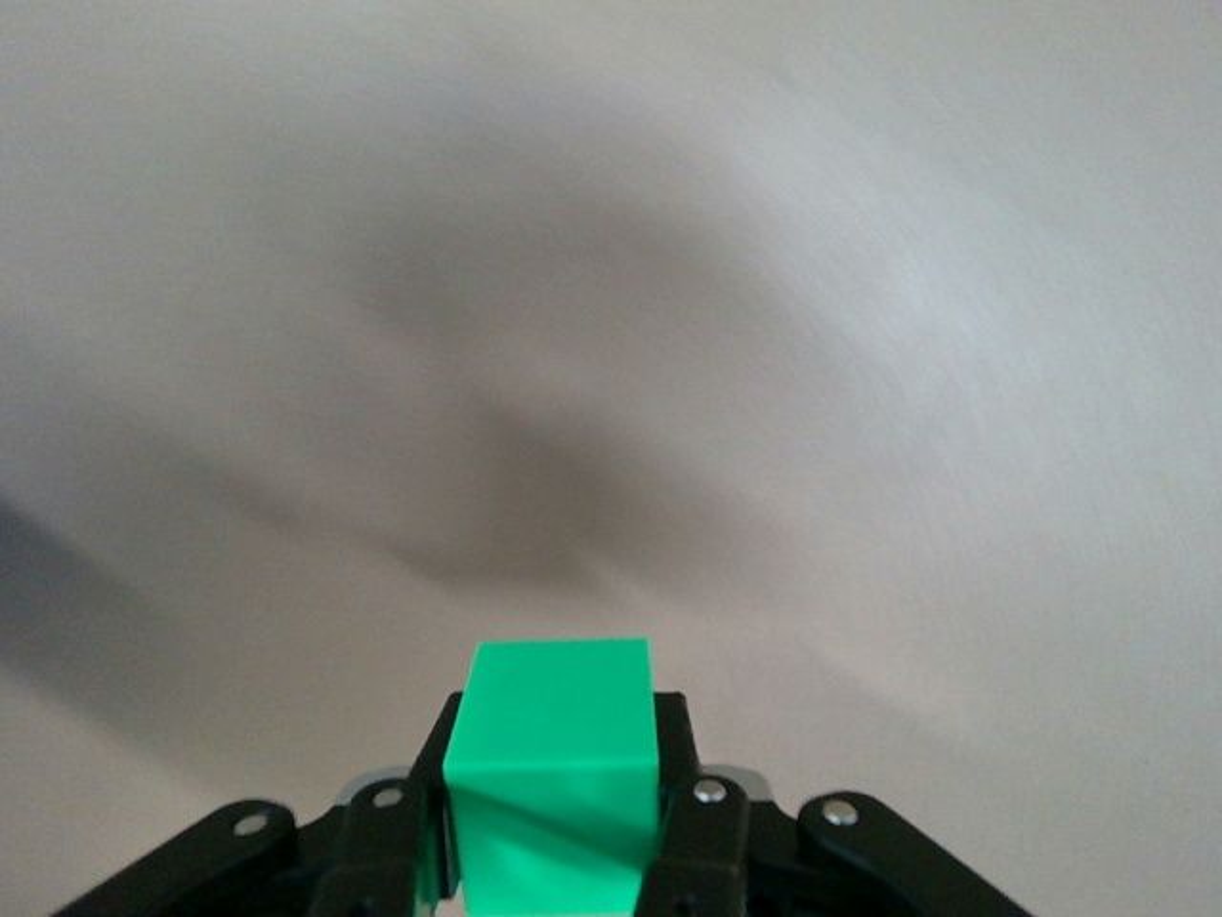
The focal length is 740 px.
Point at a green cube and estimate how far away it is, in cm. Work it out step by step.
Location: (554, 744)
Edges: (445, 780), (657, 776)
Size in pixels = √((657 - 445)² + (780 - 776)²) = 212 px
Actual size ≈ 3.4 cm
Depth = focal length · actual size / size in pixels = 740 · 3.4 / 212 = 11.9 cm
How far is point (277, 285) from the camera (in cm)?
21.0
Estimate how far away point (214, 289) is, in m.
0.213
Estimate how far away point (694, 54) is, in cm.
17.9
